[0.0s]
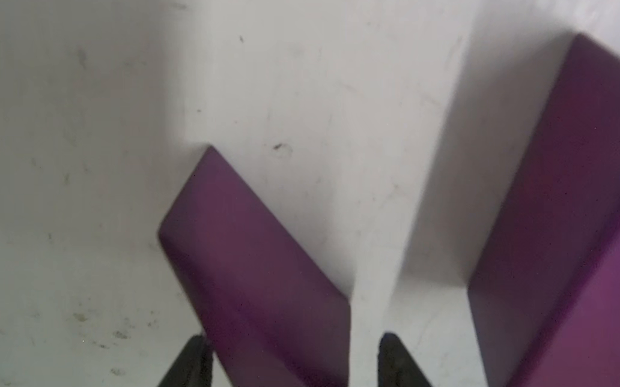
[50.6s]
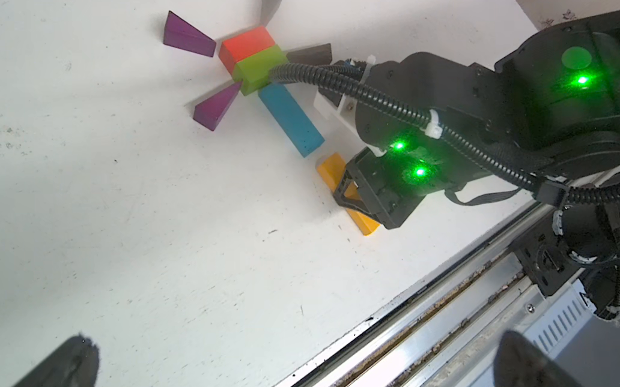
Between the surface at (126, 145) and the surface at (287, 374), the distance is 10 inches.
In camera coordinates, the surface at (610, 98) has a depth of 9 inches.
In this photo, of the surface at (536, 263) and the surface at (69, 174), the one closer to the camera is the surface at (69, 174).
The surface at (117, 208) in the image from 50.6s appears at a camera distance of 15 inches.
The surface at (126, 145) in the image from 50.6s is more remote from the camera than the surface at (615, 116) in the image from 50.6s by 7 inches.
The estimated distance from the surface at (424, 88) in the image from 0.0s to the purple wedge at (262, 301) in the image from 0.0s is 2 inches.
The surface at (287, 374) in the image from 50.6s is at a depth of 16 inches.
